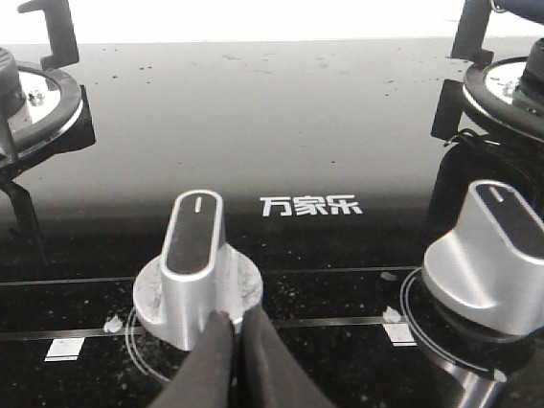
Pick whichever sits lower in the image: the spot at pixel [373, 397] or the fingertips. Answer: The spot at pixel [373, 397].
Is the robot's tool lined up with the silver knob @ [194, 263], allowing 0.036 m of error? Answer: Yep.
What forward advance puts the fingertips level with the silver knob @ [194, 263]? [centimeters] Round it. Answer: 2 cm.
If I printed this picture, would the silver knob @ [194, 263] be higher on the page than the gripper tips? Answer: Yep.
